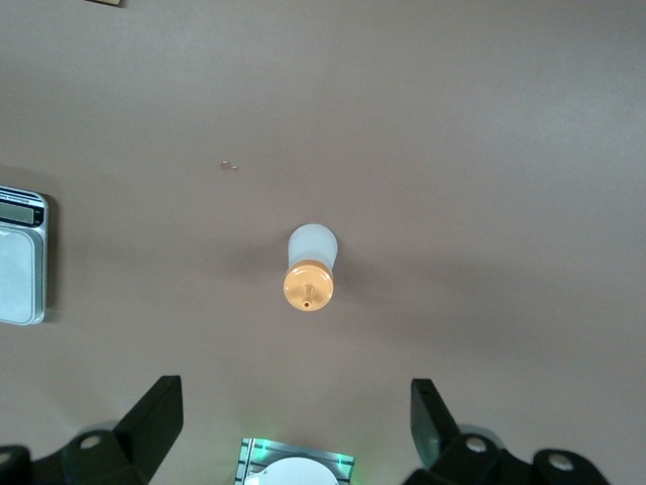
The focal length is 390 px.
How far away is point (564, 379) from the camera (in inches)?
24.45

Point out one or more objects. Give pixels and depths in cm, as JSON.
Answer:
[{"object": "scale", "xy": [21, 259], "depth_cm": 54.5}, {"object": "sauce", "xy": [308, 269], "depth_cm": 41.1}]

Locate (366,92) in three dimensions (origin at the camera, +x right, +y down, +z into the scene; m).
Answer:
(0.054, -0.199, 0.512)

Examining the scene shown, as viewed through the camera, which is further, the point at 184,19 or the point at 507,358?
the point at 507,358

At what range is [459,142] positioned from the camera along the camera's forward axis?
52.7 cm

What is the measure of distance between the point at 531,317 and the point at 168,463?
2.155 ft

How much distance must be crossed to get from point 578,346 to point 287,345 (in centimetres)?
45.6

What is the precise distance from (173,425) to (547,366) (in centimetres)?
63.8

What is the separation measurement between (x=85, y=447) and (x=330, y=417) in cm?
59.9

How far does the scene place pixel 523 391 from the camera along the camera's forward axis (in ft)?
2.061

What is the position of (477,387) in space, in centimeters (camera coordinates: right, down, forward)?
(24.6, 23.1, 62.8)

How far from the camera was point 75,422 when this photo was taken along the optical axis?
65.9 cm

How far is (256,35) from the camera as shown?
0.496m

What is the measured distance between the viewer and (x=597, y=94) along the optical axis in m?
0.508

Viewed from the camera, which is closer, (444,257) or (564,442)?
(444,257)

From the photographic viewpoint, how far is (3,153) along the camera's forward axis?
1.773 ft

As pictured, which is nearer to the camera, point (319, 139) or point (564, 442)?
point (319, 139)

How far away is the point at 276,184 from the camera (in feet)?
1.791
